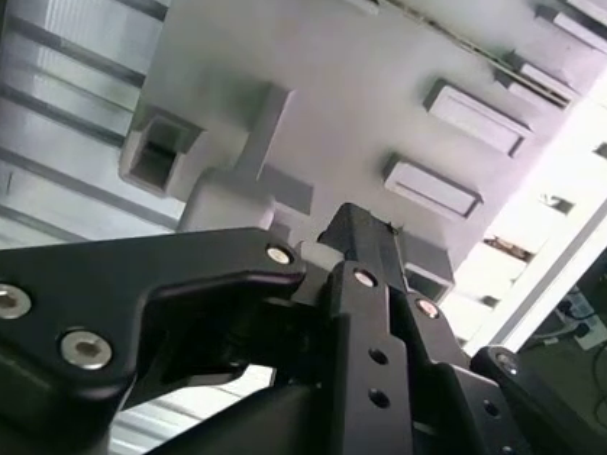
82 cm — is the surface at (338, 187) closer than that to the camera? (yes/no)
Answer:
Yes
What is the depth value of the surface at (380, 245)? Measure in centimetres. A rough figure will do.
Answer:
15 cm
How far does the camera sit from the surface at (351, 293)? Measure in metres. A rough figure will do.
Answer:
0.11 m
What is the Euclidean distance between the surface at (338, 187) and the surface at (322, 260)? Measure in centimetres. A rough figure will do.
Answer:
21 cm
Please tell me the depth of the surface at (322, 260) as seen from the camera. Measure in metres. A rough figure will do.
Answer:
0.14 m
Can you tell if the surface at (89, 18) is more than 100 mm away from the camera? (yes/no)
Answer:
Yes
